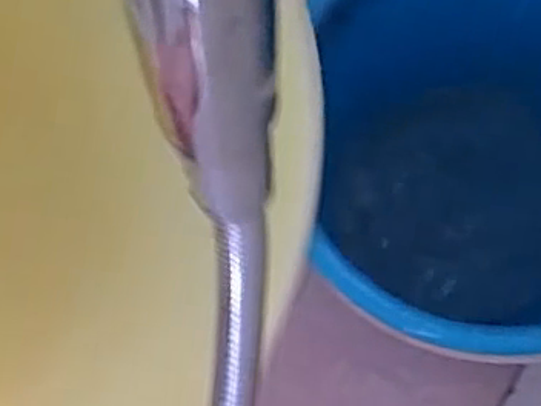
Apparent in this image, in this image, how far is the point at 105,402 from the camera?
0.497 metres

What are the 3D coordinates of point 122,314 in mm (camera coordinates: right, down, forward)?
(-85, 64, 507)

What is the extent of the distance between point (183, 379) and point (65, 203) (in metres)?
0.121

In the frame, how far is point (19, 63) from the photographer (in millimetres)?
478

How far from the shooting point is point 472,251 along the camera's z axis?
0.921 m

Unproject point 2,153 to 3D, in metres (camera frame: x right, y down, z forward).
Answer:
(-0.150, -0.028, 0.496)

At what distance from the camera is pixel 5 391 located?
49.2 cm

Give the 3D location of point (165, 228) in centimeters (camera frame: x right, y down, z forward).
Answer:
(-6.1, 1.5, 50.8)

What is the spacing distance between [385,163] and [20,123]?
51.6 centimetres

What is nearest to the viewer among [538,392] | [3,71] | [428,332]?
[3,71]

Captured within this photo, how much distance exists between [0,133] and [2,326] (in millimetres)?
109

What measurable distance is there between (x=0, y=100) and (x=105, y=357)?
155 millimetres

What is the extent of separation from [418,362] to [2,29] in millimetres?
620

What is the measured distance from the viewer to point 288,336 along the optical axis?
3.210ft

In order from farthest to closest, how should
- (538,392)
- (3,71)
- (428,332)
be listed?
(538,392)
(428,332)
(3,71)

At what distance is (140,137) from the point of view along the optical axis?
1.631 feet

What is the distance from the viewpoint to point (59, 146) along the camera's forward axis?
1.631 ft

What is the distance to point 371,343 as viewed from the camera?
957 mm

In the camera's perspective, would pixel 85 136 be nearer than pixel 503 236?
Yes

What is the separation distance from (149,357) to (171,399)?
0.087 feet

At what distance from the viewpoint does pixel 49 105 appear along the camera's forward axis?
48.9 cm

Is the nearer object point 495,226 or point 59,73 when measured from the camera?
point 59,73
